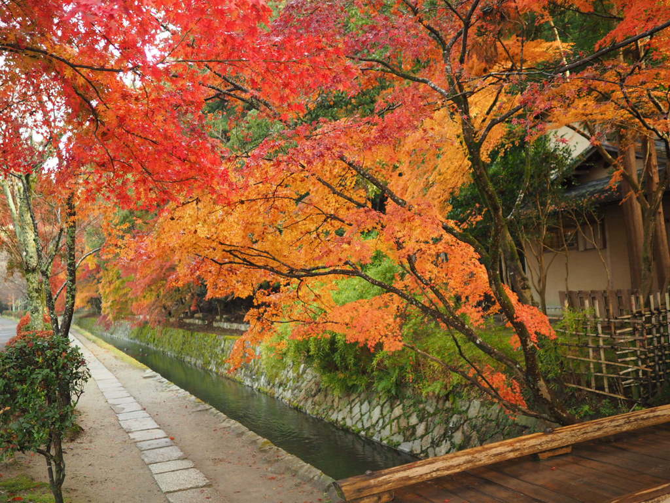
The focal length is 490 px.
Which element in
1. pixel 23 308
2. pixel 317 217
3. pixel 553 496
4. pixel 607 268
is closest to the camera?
pixel 553 496

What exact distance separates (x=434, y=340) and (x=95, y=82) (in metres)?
7.29

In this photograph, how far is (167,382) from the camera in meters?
13.0

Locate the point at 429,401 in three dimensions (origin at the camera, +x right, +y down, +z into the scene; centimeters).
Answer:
(186, 294, 962)

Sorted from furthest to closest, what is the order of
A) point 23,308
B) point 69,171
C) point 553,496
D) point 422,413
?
1. point 23,308
2. point 422,413
3. point 69,171
4. point 553,496

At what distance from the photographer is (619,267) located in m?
13.0

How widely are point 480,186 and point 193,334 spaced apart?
62.4 feet

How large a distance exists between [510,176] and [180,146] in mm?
8857

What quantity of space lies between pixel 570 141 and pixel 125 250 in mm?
13017

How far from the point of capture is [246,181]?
20.8 feet

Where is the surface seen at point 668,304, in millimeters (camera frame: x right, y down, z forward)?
(4974, 796, 7297)

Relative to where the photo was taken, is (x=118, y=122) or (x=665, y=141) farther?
(x=665, y=141)

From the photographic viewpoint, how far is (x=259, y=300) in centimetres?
802

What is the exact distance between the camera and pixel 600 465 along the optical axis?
4.84 metres

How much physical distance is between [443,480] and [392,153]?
4.34 metres

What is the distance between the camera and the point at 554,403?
6.27 meters

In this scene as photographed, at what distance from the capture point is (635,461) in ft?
16.0

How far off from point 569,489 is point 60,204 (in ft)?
27.6

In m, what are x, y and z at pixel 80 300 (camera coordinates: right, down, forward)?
(-16.02, 3.06, 30.75)

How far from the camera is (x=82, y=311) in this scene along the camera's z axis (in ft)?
171

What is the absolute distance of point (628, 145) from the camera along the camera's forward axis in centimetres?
919

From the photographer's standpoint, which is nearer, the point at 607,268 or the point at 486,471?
the point at 486,471

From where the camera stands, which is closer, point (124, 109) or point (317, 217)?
point (124, 109)
